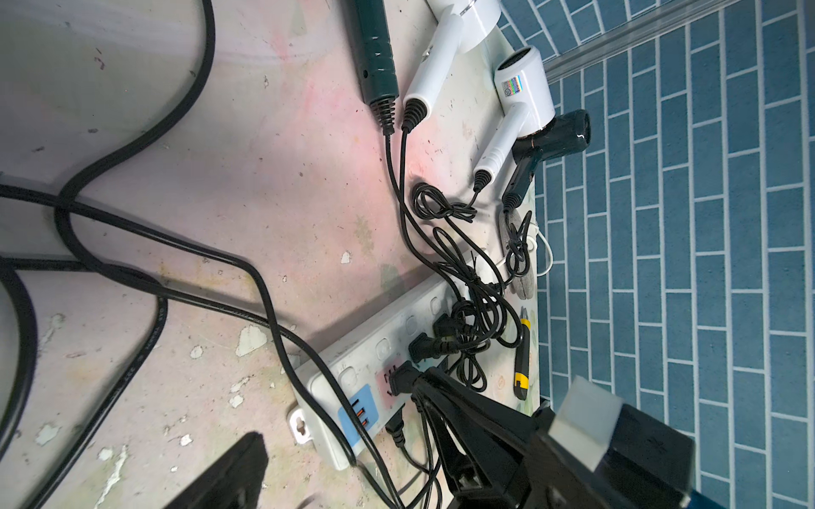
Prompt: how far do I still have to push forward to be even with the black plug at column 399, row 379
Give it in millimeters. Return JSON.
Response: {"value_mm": 121}

